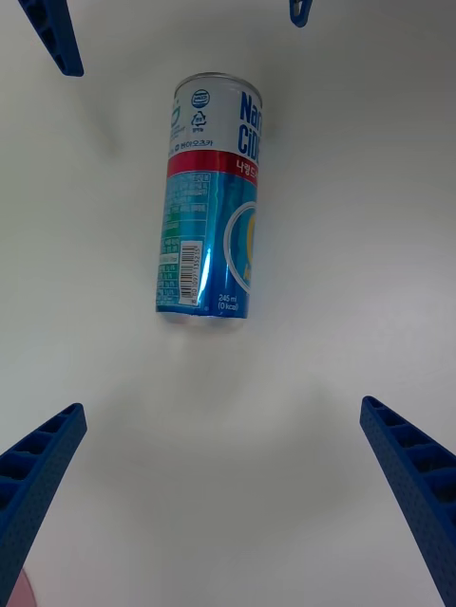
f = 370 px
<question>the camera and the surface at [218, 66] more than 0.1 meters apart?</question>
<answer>yes</answer>
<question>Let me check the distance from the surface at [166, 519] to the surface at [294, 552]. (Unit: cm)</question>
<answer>That's roughly 8.2 centimeters.</answer>
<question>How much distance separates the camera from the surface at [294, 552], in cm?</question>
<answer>The camera is 22.1 centimeters from the surface at [294, 552].</answer>
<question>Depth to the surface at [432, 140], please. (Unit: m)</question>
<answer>0.211 meters.</answer>
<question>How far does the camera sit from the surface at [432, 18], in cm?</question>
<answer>Estimated at 21.4 centimeters.</answer>
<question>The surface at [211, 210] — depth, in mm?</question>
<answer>Around 190 millimeters.</answer>
